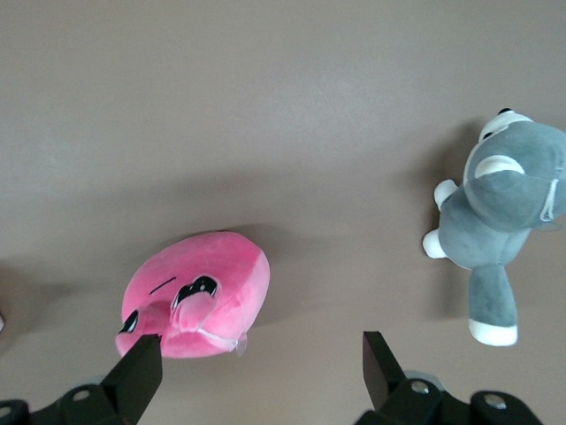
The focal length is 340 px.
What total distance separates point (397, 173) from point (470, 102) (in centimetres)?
13.4

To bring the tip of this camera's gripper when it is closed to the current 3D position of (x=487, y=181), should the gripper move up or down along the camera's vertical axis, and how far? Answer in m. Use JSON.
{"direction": "up", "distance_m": 0.091}

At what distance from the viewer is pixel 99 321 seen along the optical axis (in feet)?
1.684

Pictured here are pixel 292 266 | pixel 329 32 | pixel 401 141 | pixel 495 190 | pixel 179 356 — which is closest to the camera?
pixel 495 190

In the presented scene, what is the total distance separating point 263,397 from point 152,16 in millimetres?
573

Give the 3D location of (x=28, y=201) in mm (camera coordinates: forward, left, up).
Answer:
(475, 359, 17)

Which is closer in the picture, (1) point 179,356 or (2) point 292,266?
(1) point 179,356

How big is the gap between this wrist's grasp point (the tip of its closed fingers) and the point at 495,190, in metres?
0.294

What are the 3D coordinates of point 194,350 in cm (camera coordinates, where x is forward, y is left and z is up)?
(38.4, 10.3, -15.4)

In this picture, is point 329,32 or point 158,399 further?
point 158,399

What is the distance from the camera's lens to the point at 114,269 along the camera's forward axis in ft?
1.632

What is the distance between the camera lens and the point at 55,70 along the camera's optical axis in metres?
0.441

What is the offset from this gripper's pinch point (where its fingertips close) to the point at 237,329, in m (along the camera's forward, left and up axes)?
(0.223, 0.043, -0.071)

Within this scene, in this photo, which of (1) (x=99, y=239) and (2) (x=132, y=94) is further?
(1) (x=99, y=239)

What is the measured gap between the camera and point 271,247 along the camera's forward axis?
49.5cm

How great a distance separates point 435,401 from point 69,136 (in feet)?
1.695

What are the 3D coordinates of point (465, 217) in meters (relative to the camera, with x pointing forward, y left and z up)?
(0.412, -0.218, -0.004)

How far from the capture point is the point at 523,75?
1.478 ft

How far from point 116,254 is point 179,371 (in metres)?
0.207

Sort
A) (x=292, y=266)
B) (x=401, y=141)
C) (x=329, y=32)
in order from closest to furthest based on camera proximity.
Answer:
1. (x=329, y=32)
2. (x=401, y=141)
3. (x=292, y=266)

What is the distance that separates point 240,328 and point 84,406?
0.993 feet

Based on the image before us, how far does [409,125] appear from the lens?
462 millimetres

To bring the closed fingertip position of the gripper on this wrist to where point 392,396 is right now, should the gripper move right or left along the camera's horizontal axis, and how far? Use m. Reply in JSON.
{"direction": "right", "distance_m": 0.044}

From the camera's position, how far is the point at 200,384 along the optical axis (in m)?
0.538

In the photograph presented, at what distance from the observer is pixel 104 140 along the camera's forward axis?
0.460 metres

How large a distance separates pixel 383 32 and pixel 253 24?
16.7 centimetres

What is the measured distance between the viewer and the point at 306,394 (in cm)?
54.5
